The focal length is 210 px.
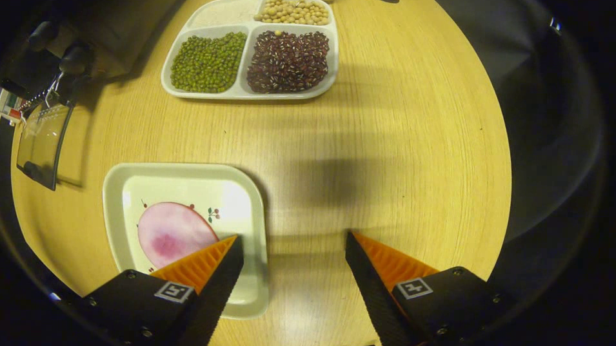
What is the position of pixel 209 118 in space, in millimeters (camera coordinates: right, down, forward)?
(-78, -48, 144)

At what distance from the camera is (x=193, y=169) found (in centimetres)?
13.3

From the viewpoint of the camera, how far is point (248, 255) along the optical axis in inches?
5.43

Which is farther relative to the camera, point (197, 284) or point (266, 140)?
point (266, 140)

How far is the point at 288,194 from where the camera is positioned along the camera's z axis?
0.476 ft

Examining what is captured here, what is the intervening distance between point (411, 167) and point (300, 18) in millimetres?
185

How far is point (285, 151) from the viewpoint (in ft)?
0.48

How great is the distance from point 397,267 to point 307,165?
9.9 cm

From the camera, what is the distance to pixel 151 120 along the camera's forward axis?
14.0 cm

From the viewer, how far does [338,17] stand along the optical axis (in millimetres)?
161

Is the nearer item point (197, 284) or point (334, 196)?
point (197, 284)

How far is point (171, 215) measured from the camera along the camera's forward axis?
0.428ft

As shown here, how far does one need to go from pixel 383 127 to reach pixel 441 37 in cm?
20.7

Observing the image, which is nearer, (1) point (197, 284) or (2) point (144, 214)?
(1) point (197, 284)

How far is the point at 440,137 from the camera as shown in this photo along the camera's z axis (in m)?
0.16

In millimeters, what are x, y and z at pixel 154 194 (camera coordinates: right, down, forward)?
(-124, 23, 134)

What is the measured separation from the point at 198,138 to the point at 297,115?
3.16 inches

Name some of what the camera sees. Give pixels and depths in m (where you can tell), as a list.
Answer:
- oven (128,1)
- square pale plate (237,201): 0.140 m
